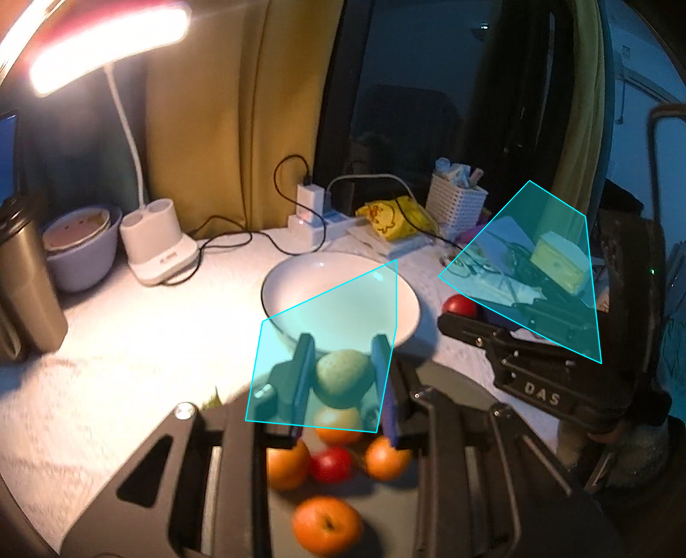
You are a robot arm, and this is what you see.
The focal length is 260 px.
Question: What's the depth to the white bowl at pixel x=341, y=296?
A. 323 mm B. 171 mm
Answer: A.

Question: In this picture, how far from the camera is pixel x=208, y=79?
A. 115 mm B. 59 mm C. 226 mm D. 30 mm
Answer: C.

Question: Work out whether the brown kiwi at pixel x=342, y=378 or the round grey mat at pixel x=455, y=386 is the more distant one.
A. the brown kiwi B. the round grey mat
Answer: B.

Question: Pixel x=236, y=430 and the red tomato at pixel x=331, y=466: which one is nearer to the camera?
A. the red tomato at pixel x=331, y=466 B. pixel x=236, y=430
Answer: B.

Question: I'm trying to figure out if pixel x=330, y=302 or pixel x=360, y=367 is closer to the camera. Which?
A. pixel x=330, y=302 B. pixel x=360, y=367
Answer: B.

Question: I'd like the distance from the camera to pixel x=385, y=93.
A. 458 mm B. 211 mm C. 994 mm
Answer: A.

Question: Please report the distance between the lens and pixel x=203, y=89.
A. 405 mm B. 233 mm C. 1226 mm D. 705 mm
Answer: B.

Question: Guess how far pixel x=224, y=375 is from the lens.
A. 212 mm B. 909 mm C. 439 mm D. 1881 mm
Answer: A.

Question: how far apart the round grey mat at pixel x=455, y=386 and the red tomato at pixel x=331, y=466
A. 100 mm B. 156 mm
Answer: B.

